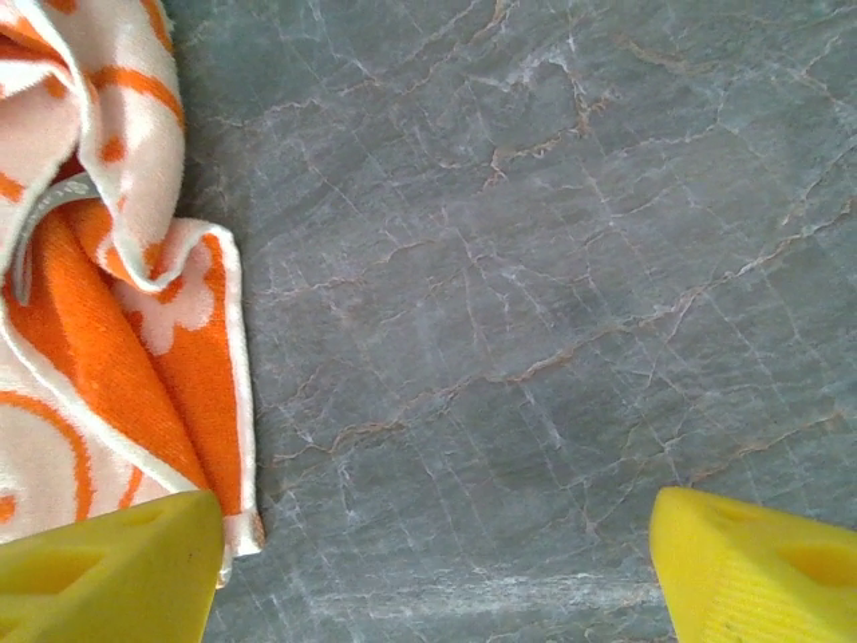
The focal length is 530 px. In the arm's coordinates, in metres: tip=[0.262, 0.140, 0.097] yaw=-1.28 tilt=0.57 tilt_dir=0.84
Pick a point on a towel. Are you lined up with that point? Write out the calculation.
Towel: at (126, 402)
Going straight down, the gripper lands at: (514, 429)
Gap right in the image: about -0.138 m
Gap up in the image: about 0.007 m
Image right, in the arm's axes = (cos(yaw), sin(yaw)) = (cos(-1.28), sin(-1.28)) = (0.287, -0.958)
Image up, in the arm's axes = (-sin(yaw), cos(yaw)) = (0.958, 0.287)
Move = gap right * image right + gap up * image up = -0.138 * (0.287, -0.958) + 0.007 * (0.958, 0.287) = (-0.033, 0.134) m
Target = tip + move = (0.262, 0.140) + (-0.033, 0.134) = (0.229, 0.274) m
Length of the move = sqrt((-0.033)^2 + 0.134^2) = 0.138 m
Lined up (within 0.02 m)? 0.138 >= 0.02, so no
